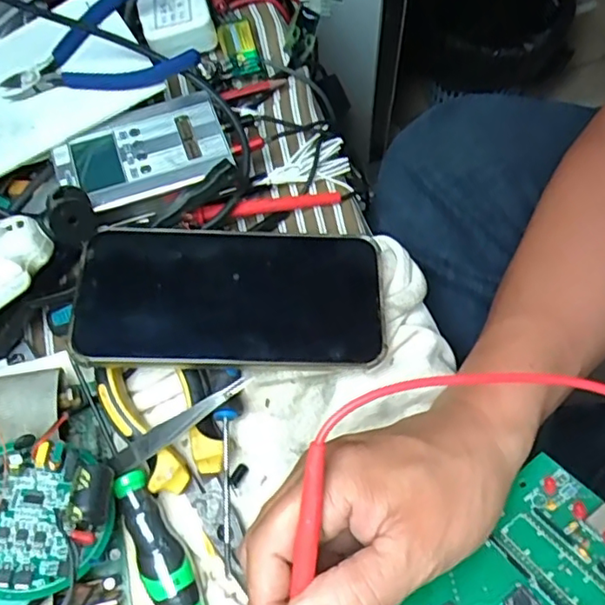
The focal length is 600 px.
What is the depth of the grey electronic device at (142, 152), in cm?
36.9
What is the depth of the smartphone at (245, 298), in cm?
32.5
